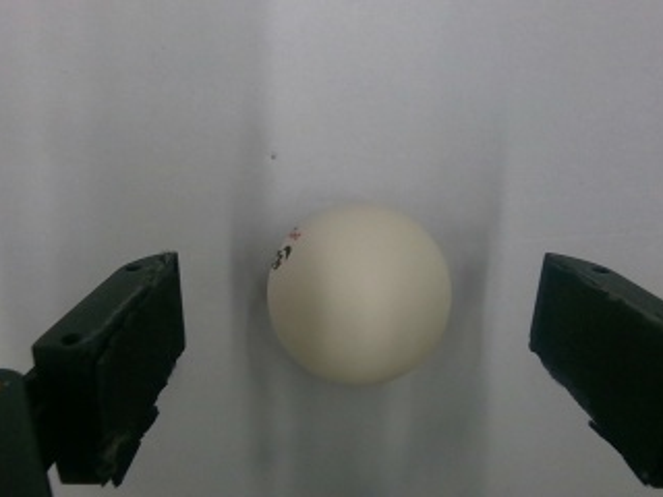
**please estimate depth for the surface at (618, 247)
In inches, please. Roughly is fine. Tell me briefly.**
The depth is 5 inches.

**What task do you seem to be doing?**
Probably picking up a ball.

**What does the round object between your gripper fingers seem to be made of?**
It seems to be made of smooth, matte plastic.

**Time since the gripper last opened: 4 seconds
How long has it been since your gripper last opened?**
It has been 4 seconds since my gripper last opened.

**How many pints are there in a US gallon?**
There are 8 pints in a US gallon.

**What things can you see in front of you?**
I can see a white ball with small red and black markings, a pale surface, and my two black gripper fingers.

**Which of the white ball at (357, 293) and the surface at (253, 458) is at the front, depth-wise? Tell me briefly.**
It looks like the white ball at (357, 293) is nearer.

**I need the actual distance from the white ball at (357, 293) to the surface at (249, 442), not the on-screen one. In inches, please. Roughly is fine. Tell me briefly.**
Close to 3 inches.

